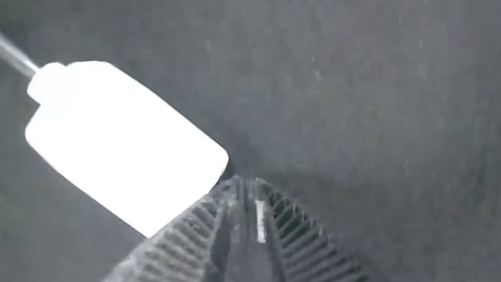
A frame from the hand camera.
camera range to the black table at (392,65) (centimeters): 11.7
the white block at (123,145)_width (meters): 0.037
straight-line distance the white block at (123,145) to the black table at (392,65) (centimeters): 8.3
